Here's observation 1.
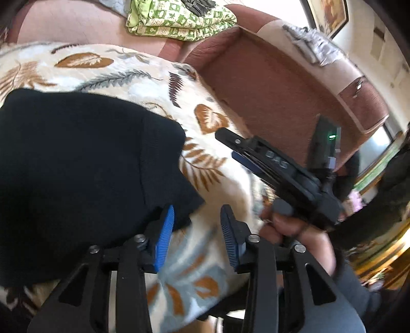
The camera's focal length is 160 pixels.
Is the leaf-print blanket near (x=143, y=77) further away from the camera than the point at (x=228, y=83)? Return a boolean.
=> False
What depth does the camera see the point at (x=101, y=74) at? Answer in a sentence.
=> I'd say 24.7 cm.
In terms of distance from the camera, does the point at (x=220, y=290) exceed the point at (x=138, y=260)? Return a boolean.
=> True
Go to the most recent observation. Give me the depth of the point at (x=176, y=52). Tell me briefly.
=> Close to 56.0 cm.
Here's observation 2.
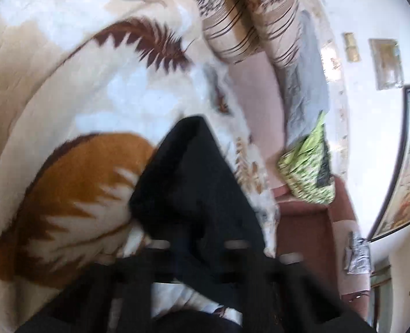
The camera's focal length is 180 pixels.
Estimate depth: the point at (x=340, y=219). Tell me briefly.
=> 75.4 cm, roughly.
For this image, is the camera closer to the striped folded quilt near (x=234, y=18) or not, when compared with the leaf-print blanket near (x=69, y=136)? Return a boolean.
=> False
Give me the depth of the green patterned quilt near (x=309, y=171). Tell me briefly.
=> Maybe 69.4 cm.
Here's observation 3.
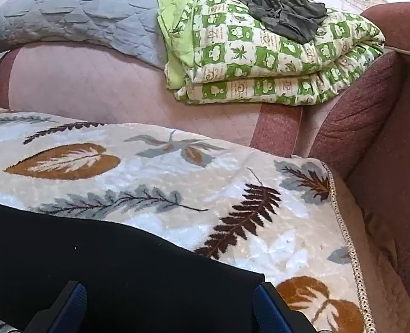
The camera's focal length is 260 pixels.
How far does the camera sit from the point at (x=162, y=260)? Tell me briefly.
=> 19.4 cm from the camera.
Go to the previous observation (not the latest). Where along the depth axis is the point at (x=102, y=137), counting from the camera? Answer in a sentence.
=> It's about 9.2 cm away.
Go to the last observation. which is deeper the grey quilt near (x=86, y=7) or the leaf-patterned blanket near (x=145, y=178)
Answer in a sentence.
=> The grey quilt lies farther out.
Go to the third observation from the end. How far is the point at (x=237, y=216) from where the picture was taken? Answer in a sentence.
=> Its depth is about 23.2 cm.
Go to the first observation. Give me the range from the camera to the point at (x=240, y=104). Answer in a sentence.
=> The point at (x=240, y=104) sits about 57.4 cm away.
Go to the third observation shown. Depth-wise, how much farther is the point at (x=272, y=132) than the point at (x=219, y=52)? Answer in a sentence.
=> It's 12.4 cm deeper.
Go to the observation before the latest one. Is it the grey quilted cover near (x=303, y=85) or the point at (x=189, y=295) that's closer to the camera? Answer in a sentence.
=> The closer one is the point at (x=189, y=295).
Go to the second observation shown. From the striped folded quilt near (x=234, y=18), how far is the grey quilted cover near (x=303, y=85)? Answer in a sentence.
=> That's roughly 43.1 cm.
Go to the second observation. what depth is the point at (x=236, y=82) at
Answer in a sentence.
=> The point at (x=236, y=82) sits about 59.2 cm away.
